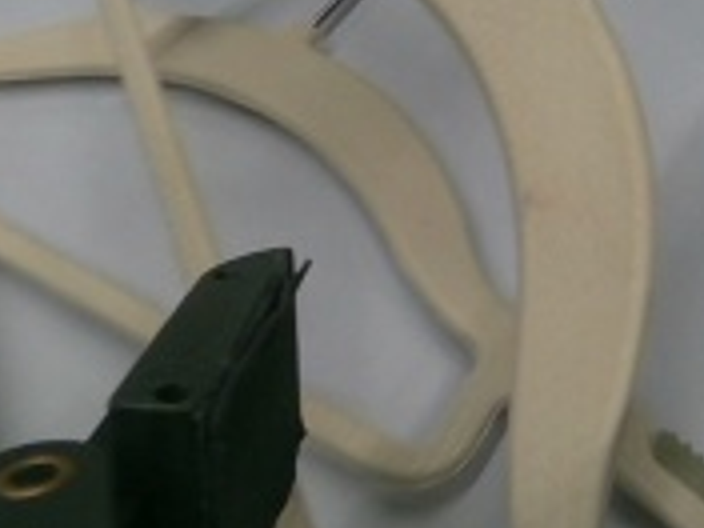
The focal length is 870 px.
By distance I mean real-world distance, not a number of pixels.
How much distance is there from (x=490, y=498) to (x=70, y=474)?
83 mm

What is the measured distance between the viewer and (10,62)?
0.196 metres

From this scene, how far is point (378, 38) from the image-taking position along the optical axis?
192 millimetres

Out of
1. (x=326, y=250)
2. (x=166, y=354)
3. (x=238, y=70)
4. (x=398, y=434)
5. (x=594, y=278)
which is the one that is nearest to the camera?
(x=166, y=354)

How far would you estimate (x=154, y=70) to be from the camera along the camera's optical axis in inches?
7.53

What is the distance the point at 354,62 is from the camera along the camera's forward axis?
189mm

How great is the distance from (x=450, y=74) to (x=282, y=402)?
111 mm

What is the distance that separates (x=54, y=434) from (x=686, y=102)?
135 mm

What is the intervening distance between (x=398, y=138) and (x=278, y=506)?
3.86 inches

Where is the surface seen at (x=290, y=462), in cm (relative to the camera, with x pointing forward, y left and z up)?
(9.4, 0.6, -2.1)

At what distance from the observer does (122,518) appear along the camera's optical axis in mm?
72

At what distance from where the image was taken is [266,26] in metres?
0.198

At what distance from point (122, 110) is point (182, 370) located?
0.125 meters

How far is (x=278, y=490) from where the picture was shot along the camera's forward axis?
0.294ft

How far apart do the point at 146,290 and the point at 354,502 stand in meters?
0.057

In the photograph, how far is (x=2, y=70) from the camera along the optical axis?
0.196m

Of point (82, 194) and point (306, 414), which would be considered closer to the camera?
point (306, 414)

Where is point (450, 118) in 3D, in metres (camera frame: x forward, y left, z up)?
(0.177, -0.020, 0.030)

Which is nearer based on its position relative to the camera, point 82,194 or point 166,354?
point 166,354

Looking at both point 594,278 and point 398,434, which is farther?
point 398,434

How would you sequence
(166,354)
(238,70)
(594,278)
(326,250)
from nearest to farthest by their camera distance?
(166,354)
(594,278)
(326,250)
(238,70)

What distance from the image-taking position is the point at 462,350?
15.0 centimetres

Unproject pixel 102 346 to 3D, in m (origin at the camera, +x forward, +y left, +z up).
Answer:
(0.160, 0.044, -0.015)
